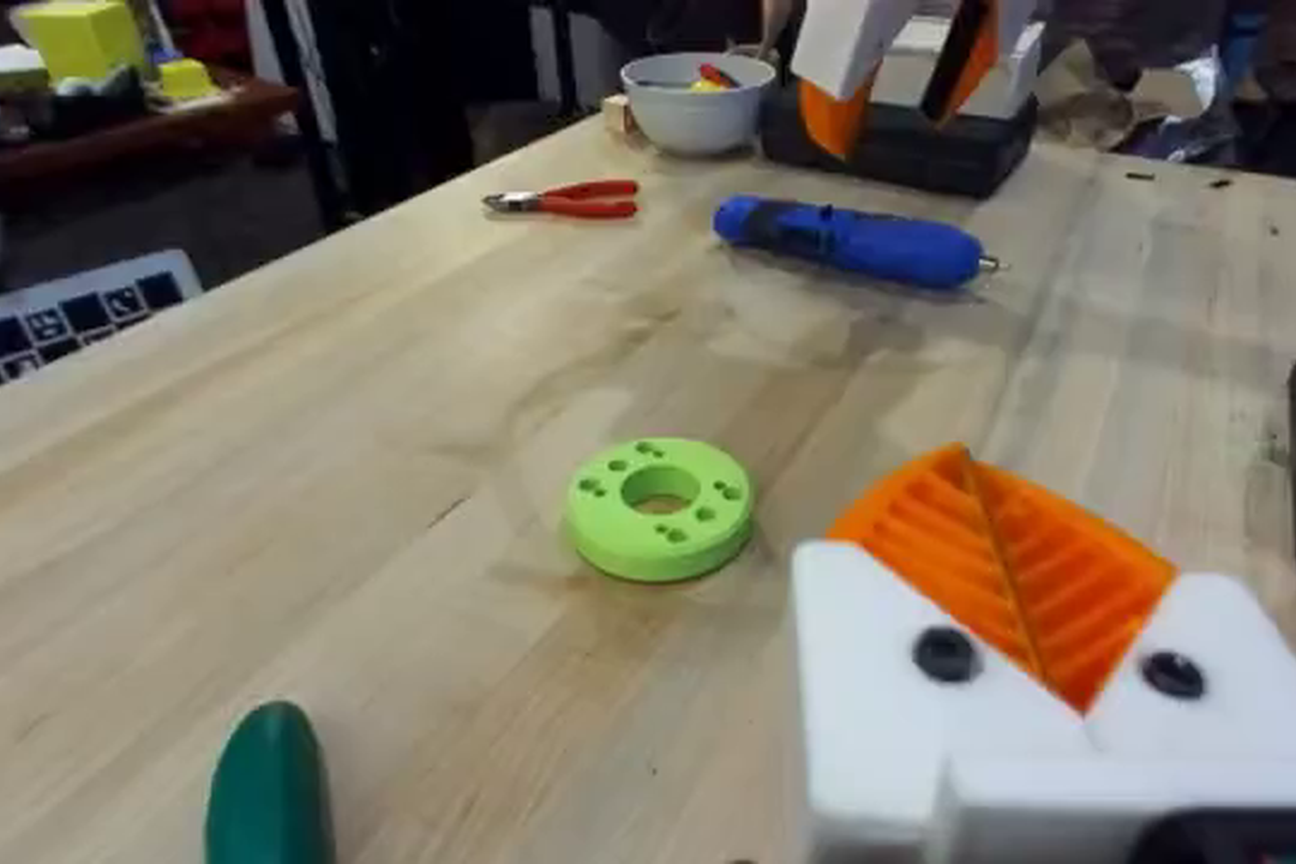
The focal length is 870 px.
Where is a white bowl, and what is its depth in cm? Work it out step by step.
Pixel: (699, 99)
Endpoints: (630, 104), (757, 104)
Size in the image = 757 - 630 = 127 px
True size ≈ 12.2 cm
Distance = focal length * true size / size in the image = 870 * 12.2 / 127 = 83.6 cm
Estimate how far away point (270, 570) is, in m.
0.402
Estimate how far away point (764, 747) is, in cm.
32.9
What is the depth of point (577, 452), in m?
0.475
